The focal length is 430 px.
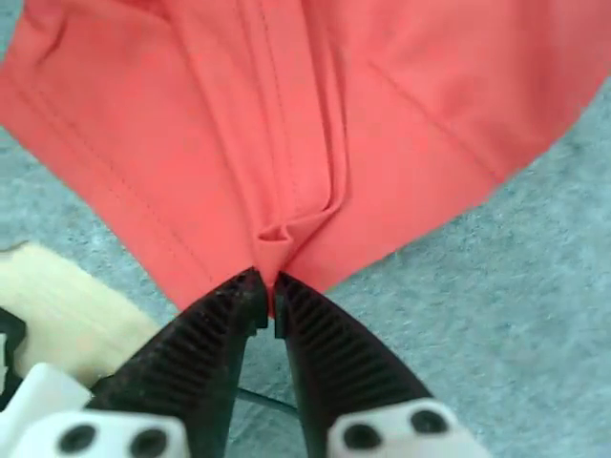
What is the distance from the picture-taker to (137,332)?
0.18 meters

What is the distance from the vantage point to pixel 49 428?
0.235ft

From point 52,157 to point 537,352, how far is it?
227 mm

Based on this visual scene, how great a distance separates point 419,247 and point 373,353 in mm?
94

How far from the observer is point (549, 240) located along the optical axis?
19.1 cm

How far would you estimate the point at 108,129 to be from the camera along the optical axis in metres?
0.15

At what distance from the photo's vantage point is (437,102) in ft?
0.50

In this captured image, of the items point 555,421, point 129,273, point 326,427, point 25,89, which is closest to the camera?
point 326,427

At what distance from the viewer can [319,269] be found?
0.17m

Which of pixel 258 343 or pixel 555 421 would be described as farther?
pixel 555 421

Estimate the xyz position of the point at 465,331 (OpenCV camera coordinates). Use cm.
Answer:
(7.7, 5.0, 20.2)

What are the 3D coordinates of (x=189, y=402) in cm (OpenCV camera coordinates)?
(-2.1, 3.4, 8.3)

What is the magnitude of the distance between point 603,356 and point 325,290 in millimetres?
159

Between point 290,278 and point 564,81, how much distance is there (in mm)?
120

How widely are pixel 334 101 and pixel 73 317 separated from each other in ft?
0.44

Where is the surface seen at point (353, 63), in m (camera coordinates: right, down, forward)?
(0.018, -0.055, 0.150)

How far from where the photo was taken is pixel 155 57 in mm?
142

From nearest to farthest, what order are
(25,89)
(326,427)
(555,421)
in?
(326,427) < (25,89) < (555,421)

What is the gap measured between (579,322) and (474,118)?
0.12 m

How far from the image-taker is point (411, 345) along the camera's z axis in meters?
0.20

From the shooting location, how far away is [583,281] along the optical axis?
0.661 feet

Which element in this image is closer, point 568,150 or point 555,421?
point 568,150

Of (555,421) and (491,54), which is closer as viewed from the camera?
(491,54)
